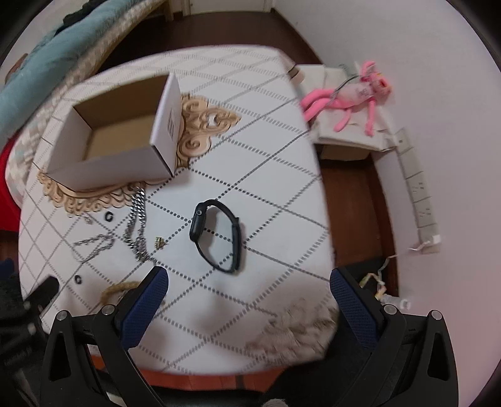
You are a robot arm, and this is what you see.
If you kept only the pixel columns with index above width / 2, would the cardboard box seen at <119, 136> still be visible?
no
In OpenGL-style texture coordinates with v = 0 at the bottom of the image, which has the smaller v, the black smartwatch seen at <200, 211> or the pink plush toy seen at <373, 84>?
the black smartwatch
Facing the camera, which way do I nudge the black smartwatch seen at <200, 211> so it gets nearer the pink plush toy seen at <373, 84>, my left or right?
left
